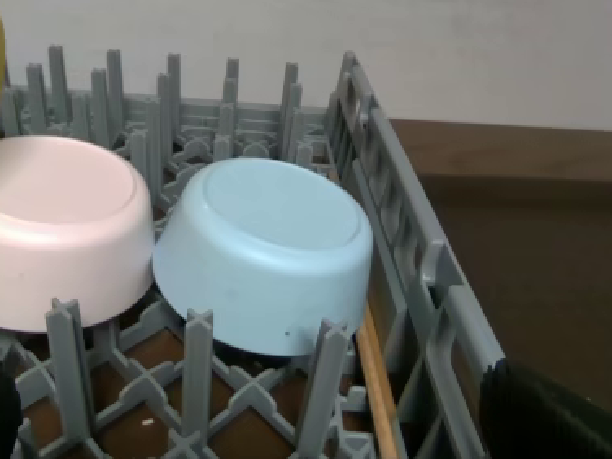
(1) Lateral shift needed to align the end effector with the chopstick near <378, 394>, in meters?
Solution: 0.068 meters right, roughly.
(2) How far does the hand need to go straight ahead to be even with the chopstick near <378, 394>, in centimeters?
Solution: Estimated 12.4 centimeters.
